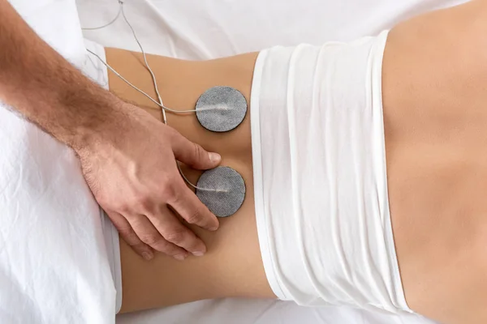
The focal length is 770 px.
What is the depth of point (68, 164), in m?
0.738
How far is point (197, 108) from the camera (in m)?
0.794
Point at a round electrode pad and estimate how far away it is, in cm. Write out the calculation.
Pixel: (221, 108)
Edges: (196, 115), (246, 102)
Size in the image = √((246 − 196)² + (115 − 102)²) = 52 px
True size ≈ 5.3 cm
Depth = focal length × true size ÷ size in the image = 770 × 5.3 ÷ 52 = 78.5 cm
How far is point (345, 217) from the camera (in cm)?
75.8
